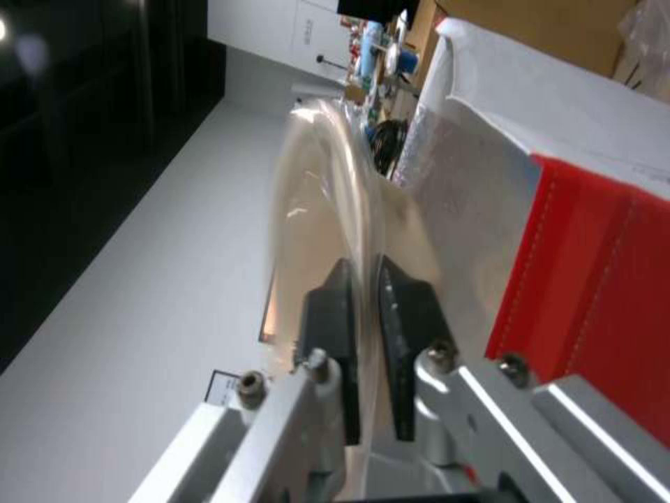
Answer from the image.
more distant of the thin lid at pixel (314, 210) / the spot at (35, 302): the spot at (35, 302)
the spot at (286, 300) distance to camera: 0.2 m
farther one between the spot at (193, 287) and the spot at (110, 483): the spot at (193, 287)
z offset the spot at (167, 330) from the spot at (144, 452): 0.6 m
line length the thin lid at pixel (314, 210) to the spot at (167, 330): 3.2 m
